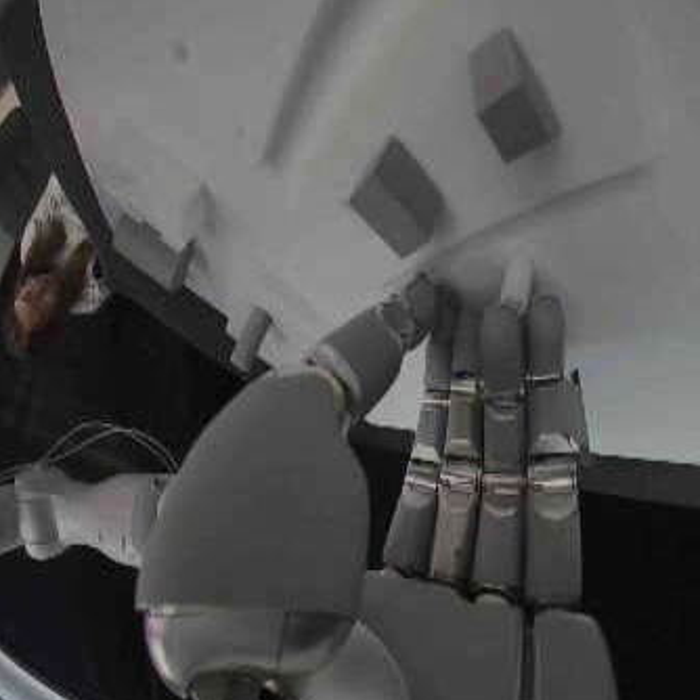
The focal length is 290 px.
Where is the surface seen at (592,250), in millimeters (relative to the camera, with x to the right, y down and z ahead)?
(74, -28, 66)

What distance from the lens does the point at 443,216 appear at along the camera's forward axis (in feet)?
0.27

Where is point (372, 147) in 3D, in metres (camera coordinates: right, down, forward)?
(0.006, -0.047, 0.075)

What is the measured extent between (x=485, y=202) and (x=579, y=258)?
37 mm

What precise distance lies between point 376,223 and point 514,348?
5.5 centimetres

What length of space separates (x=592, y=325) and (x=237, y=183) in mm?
160

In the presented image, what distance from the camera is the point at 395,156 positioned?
6.9cm

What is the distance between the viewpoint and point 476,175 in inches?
2.61

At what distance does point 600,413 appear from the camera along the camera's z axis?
0.11 metres

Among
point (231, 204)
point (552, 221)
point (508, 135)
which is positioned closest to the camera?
point (508, 135)

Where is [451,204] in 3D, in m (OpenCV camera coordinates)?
(0.029, -0.035, 0.077)

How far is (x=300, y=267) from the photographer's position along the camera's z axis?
15.6cm

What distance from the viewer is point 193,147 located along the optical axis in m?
0.11

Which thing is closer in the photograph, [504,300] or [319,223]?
[504,300]

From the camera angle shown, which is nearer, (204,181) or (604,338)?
(604,338)

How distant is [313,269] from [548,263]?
0.11 meters

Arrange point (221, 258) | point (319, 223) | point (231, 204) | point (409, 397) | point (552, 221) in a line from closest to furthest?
1. point (552, 221)
2. point (319, 223)
3. point (231, 204)
4. point (221, 258)
5. point (409, 397)

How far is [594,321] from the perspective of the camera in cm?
8.3

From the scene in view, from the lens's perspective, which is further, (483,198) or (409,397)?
(409,397)

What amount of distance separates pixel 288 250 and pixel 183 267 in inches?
4.08

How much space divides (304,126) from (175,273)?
0.15m

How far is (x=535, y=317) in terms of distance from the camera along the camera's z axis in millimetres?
84

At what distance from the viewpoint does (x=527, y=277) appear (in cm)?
8.2
